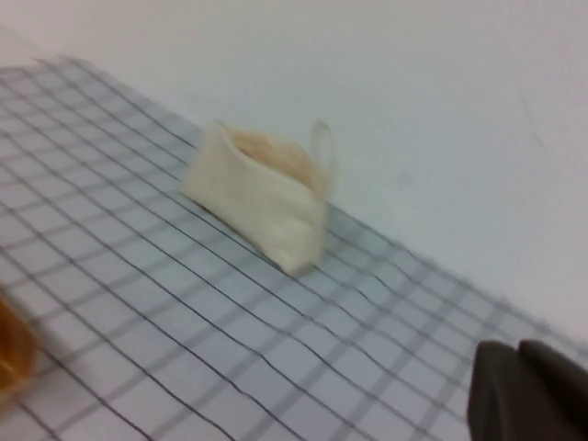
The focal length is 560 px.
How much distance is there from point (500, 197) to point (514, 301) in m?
0.128

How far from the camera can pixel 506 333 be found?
602 millimetres

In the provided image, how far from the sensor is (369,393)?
0.477 meters

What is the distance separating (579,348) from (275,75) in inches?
18.63

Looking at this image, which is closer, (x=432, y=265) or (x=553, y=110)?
(x=553, y=110)

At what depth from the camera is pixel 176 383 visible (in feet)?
1.405

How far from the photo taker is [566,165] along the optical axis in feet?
1.769

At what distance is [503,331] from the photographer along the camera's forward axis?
603mm

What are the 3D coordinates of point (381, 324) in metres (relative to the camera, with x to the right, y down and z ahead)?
(0.089, 0.092, 0.556)

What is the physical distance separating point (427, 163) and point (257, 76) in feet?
0.821

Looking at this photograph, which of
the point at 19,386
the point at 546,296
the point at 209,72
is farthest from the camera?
the point at 209,72

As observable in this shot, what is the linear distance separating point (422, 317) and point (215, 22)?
1.488 feet

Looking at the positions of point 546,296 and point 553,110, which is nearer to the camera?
point 553,110

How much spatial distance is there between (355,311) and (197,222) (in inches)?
7.83

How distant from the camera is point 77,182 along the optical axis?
64.3cm

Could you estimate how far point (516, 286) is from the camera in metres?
0.631

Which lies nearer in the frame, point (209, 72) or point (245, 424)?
point (245, 424)

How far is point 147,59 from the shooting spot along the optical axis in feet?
2.700

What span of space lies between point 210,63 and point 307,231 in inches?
12.62

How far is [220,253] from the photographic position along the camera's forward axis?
1.893ft

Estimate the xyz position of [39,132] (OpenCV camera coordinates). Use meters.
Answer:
(-0.320, -0.127, 0.714)

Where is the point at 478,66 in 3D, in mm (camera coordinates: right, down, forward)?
(182, -162, 549)

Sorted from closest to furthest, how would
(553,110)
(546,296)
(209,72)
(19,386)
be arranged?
(19,386) < (553,110) < (546,296) < (209,72)
